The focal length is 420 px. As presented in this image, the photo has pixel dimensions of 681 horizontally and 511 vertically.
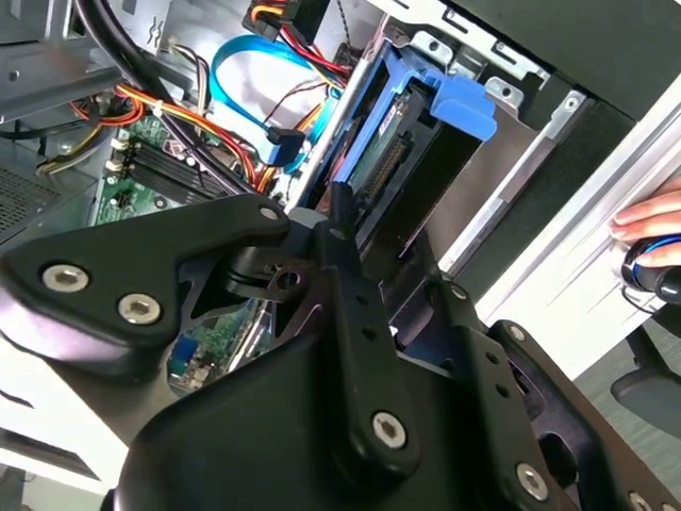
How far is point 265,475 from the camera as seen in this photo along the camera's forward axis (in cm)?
5.8

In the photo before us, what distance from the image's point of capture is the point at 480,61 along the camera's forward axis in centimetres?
16.8

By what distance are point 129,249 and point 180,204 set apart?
12.06 inches

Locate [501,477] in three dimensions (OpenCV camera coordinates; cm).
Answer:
(2.6, 3.6, 6.7)

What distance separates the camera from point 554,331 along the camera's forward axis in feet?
1.42

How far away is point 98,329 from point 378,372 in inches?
1.80

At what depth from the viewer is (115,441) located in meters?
0.06

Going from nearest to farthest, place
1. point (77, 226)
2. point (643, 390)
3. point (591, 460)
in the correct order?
point (591, 460)
point (77, 226)
point (643, 390)

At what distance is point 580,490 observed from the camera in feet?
0.28

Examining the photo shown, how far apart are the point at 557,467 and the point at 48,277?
0.11 m

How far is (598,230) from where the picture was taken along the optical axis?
372mm

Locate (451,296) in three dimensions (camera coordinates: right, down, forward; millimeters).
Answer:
(32, 13, 122)

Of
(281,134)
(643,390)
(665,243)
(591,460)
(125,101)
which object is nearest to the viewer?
(591,460)

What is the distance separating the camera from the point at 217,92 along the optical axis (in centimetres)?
16.6

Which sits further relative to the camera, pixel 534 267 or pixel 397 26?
pixel 534 267

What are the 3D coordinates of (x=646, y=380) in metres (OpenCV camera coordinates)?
(0.432, 0.179, 0.586)

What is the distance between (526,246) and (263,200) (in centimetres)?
12.9

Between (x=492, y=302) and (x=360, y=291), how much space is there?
1.182 ft

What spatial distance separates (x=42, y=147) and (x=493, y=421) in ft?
1.36

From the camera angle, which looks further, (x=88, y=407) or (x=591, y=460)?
(x=591, y=460)

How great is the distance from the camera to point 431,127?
0.12 metres

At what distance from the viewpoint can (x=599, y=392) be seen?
1689 millimetres

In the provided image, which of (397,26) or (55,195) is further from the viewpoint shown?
(55,195)
